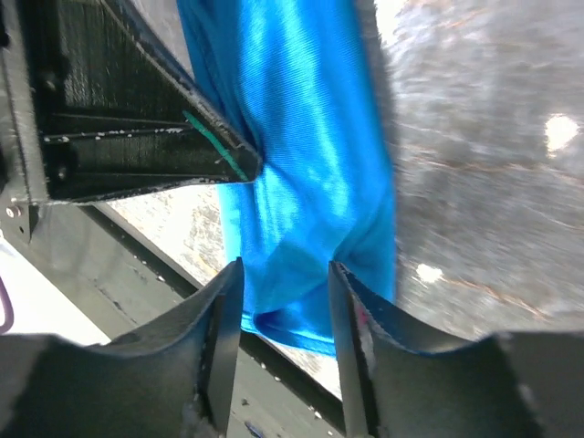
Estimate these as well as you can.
The spot at (220, 132) has a depth from the camera of 0.135 metres.
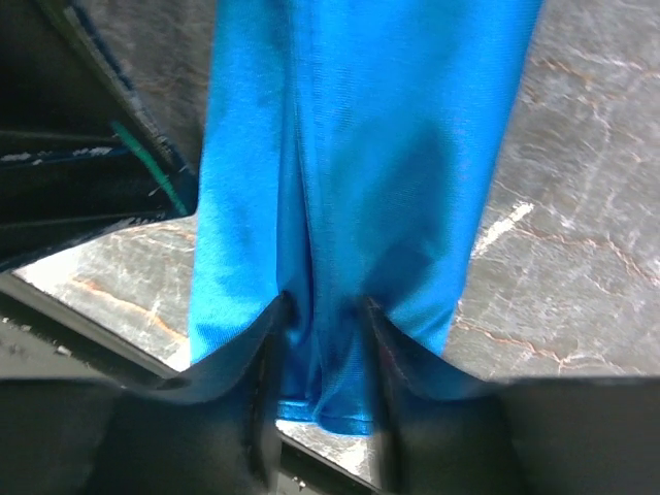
The spot at (376, 298) has a depth from the camera of 0.142 metres.
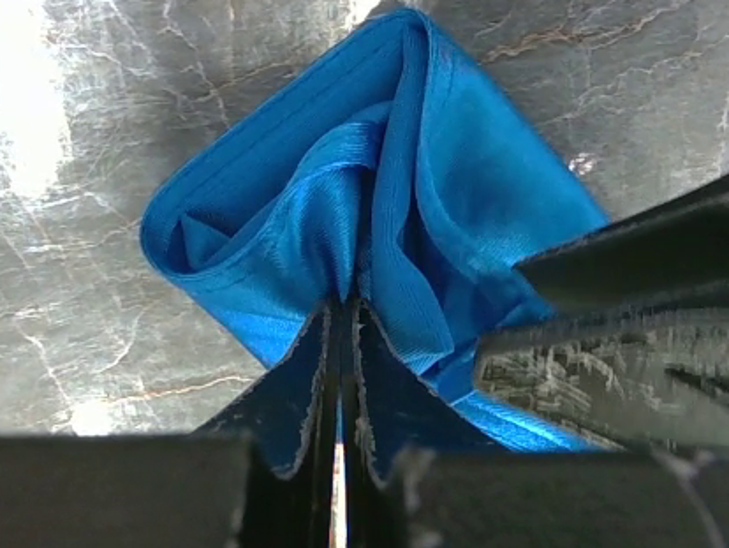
The spot at (270, 46) has a depth from the camera of 0.142 metres.
